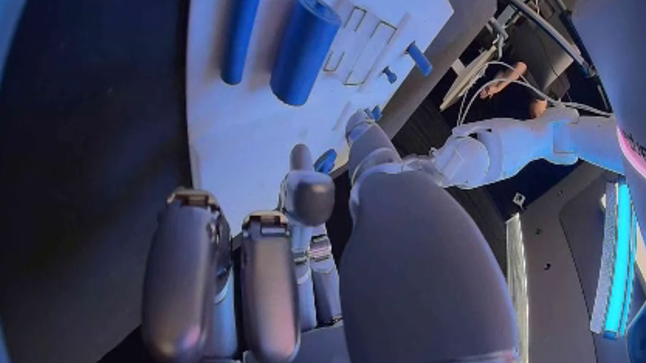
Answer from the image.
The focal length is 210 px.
- Find the depth of the blue cylinder at pixel x=312, y=28. No need to be exact.
- 0.11 metres
- What's your best estimate of how long the blue cylinder at pixel x=312, y=28 is? No need to be exact.
- 0.06 metres
